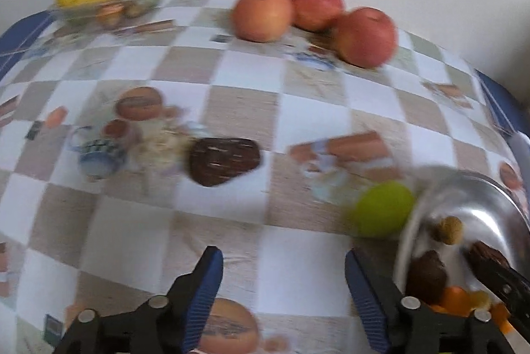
**Question:** If you stretched a string from the bowl near x=501, y=198 straight to the green fruit near x=385, y=209, how long would it be?
**Answer:** ~16.9 cm

**Question:** Exceeds 2.1 cm in width: the dark brown fruit near x=224, y=160? Yes or no?
**Answer:** Yes

**Question:** I'd like the distance from the camera to the bowl.
**Answer:** ~20.3 cm

**Question:** Roughly how long would you say the dark brown fruit near x=224, y=160 is?
**Answer:** ~5.5 cm

